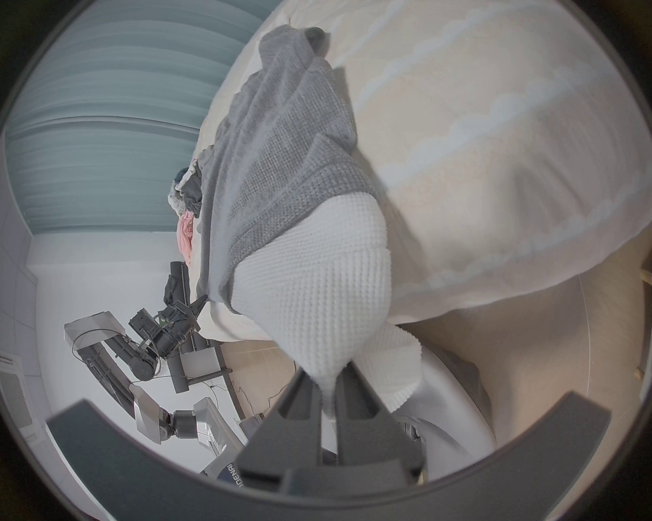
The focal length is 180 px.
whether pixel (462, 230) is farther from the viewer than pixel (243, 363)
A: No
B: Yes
A
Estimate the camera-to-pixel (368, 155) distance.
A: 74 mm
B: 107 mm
B
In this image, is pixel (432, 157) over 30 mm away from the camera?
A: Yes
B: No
A
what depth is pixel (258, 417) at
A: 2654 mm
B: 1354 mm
B
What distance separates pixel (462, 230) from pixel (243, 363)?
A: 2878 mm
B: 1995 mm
B
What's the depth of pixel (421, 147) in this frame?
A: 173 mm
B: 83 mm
B
